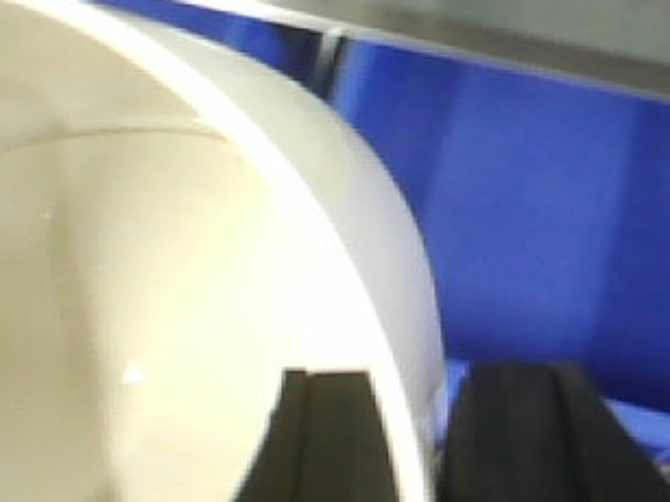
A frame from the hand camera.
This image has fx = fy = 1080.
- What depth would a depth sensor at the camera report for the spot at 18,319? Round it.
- About 7 in.
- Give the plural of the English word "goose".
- The plural of "goose" is "geese".
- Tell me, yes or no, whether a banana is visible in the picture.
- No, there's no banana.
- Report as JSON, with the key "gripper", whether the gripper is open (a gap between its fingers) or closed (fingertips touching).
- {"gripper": "open"}
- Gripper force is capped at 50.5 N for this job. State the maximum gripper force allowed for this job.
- The gripper force is capped at 50.5 N.
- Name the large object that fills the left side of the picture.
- It is a round, cream-white container that looks like a bowl or cup.
